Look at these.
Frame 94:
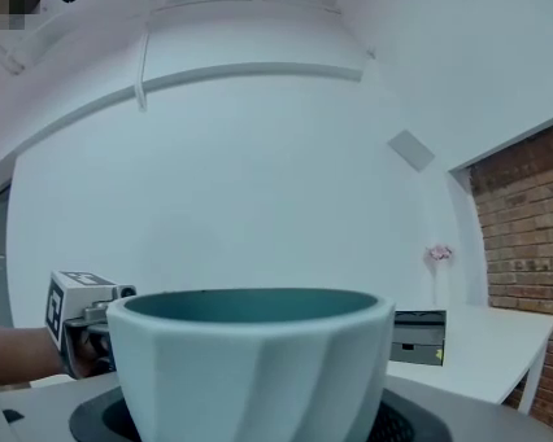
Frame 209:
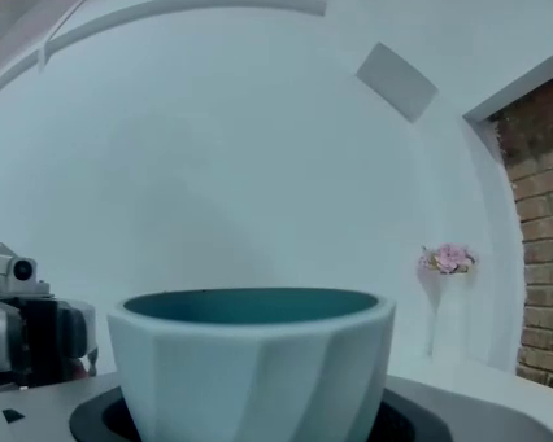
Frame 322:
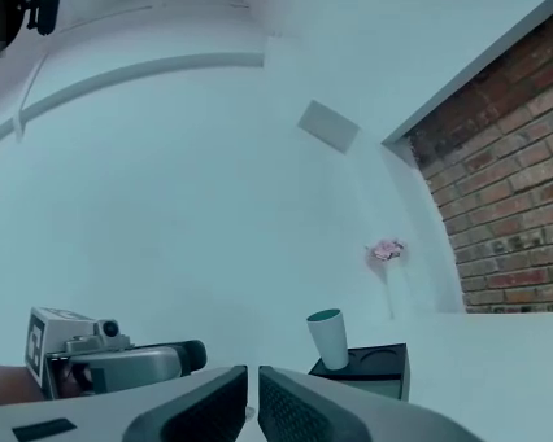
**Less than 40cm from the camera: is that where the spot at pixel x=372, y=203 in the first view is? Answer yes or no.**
no

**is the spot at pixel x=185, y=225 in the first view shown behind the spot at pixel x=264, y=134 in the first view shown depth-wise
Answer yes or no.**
no

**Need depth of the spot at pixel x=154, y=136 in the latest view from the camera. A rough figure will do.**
around 61cm

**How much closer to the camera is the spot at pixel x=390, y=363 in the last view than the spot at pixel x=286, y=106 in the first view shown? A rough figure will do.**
65cm

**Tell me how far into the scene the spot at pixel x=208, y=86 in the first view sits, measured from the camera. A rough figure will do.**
around 90cm

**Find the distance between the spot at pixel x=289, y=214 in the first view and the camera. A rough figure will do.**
around 79cm

